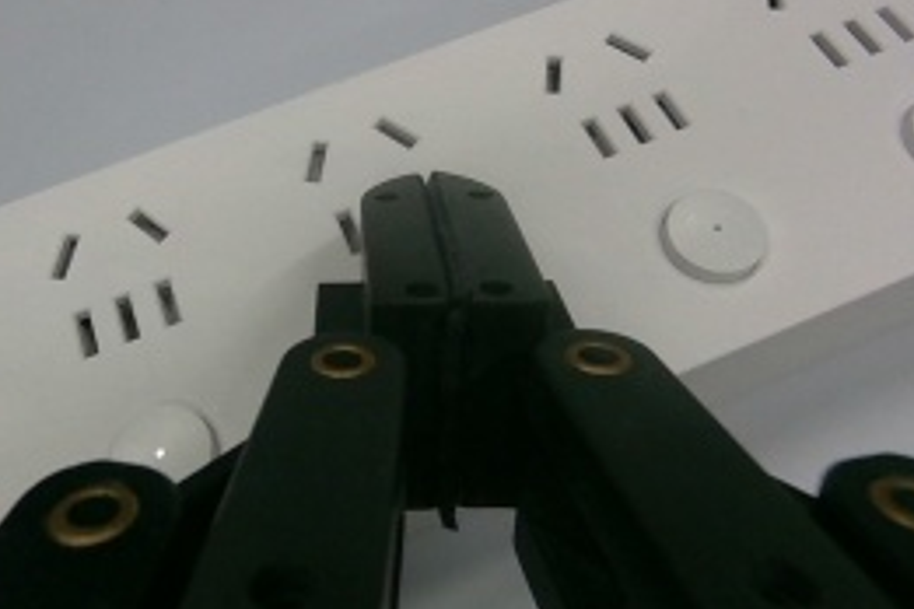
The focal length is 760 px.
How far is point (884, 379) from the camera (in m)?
0.13
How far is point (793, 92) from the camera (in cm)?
12.2
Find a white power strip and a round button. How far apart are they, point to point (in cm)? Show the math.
White power strip: at (789, 134), depth ≈ 11.9 cm
Round button: at (712, 236), depth ≈ 11.1 cm
Difference across the image ≈ 2.3 cm
Depth difference = 11.9 − 11.1 = 0.8 cm
Total distance = √(difference across the image² + depth difference²) = √(2.3² + 0.8²) = 2.4 cm
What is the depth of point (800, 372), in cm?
13.3
